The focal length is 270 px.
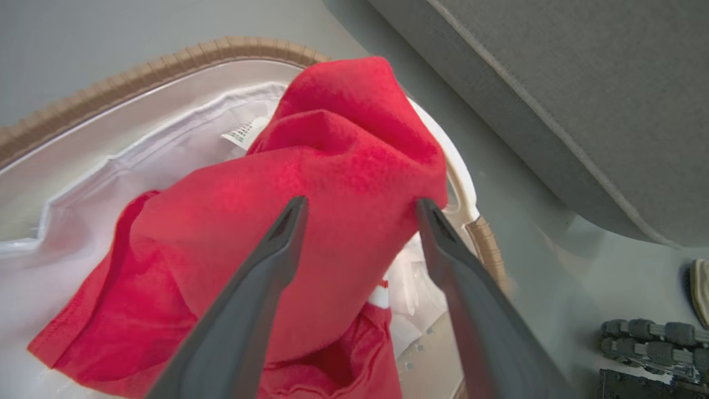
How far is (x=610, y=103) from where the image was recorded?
0.21 meters

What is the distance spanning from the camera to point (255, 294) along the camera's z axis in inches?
2.60

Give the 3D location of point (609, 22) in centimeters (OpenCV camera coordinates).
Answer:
(17.7, -11.7, 17.6)

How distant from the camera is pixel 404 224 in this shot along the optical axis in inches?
4.43

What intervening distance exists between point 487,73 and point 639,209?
0.19 metres

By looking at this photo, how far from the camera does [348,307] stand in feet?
0.41

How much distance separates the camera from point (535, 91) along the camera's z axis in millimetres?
241

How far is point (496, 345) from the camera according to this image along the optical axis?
0.06 metres

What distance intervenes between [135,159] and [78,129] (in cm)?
3.1

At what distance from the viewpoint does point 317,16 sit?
354 mm

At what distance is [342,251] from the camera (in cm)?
11.4

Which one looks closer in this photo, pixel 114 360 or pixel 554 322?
pixel 114 360

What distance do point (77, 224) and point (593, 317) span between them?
53.6cm

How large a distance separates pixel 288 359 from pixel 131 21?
37.4 centimetres

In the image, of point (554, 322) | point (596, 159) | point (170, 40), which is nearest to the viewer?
point (596, 159)

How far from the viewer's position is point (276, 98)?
170mm

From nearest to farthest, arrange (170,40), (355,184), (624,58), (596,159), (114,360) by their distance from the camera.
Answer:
(355,184) < (114,360) < (624,58) < (596,159) < (170,40)

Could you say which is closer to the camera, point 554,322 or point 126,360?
point 126,360

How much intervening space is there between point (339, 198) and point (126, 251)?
0.15m

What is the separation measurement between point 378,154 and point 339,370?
0.360 feet

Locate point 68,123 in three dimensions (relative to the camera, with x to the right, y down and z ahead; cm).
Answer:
(-13.0, -3.1, 11.5)

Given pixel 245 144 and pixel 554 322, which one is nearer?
pixel 245 144

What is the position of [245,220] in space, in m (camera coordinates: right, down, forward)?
(-0.048, 0.013, 0.119)
